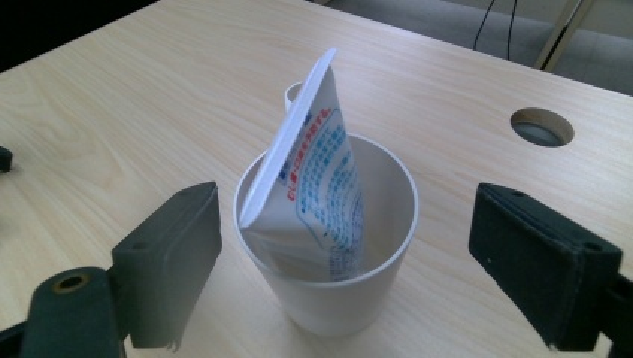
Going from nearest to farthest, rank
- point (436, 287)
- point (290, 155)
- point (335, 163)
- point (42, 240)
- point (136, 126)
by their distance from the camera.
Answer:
point (290, 155), point (335, 163), point (436, 287), point (42, 240), point (136, 126)

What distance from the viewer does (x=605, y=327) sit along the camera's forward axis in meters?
0.07

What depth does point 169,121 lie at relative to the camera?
1.068 feet

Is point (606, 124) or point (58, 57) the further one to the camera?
point (58, 57)

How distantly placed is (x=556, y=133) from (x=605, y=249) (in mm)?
282

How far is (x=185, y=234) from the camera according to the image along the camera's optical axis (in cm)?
7.4

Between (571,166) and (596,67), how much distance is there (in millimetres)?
1322

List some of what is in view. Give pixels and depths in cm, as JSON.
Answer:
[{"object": "white cup", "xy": [329, 299], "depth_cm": 12.2}]

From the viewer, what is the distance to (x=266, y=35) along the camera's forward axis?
41.7cm

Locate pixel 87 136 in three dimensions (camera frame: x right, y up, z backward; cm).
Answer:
(-22.9, 4.2, -32.3)

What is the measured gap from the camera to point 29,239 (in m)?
0.25

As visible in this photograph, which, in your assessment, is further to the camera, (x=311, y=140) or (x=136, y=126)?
(x=136, y=126)

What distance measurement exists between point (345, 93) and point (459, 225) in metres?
0.17

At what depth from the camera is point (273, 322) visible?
19.7 centimetres

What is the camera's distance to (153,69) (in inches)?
15.31

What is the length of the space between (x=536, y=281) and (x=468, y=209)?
172mm

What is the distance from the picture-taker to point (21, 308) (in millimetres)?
217

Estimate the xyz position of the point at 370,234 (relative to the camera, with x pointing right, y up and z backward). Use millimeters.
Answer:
(32, -33, -189)
